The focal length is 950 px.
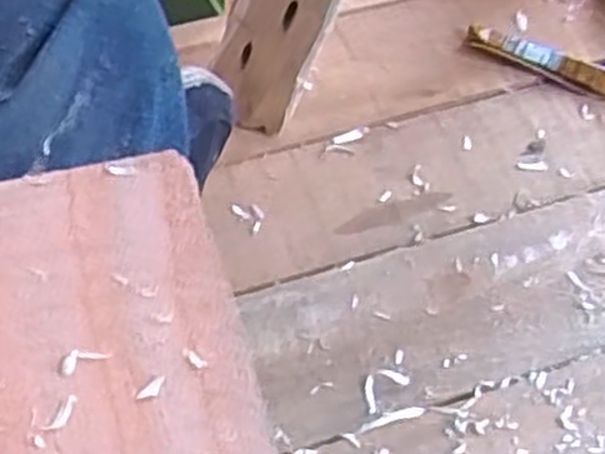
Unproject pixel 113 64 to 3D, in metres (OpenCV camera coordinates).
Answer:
(-0.066, -0.057, 0.334)

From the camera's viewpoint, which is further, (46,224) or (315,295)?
(315,295)

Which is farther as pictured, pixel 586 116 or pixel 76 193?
pixel 586 116

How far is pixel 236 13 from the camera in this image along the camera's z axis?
0.535 meters

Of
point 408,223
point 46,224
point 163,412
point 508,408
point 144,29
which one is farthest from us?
point 408,223

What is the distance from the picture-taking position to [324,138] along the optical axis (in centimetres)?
57.8

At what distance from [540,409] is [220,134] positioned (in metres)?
0.220

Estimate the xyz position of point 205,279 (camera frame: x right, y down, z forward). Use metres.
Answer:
(-0.028, 0.015, 0.274)

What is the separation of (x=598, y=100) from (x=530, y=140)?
0.053 meters

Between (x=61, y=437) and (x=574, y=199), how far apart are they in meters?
0.390

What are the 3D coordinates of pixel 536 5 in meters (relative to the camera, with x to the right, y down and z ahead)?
(0.156, -0.147, 0.635)

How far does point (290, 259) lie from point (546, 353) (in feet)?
0.487

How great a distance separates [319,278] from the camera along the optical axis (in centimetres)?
52.9

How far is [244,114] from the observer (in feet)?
1.849

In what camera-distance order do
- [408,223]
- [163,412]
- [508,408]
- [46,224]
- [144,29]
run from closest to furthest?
[163,412]
[46,224]
[144,29]
[508,408]
[408,223]

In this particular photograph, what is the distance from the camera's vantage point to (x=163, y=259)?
276 mm

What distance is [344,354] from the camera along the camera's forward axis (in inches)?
19.97

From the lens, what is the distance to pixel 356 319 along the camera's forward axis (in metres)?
0.517

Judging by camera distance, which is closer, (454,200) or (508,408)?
(508,408)

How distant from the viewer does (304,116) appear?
0.584m

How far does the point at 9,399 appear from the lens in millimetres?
256

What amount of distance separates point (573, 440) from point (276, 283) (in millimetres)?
176

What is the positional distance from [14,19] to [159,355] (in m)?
0.129
